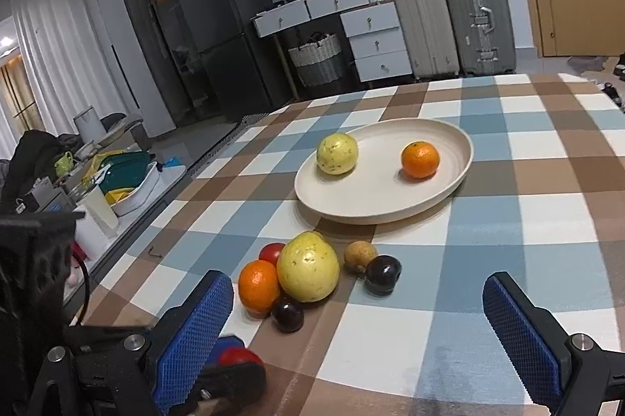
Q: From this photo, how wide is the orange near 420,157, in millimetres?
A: 39 mm
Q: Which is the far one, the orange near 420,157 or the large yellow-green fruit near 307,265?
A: the orange
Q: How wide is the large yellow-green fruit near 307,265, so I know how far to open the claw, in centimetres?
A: 5 cm
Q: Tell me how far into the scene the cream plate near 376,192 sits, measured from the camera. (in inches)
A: 13 in
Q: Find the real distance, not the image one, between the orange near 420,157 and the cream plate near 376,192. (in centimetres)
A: 6 cm
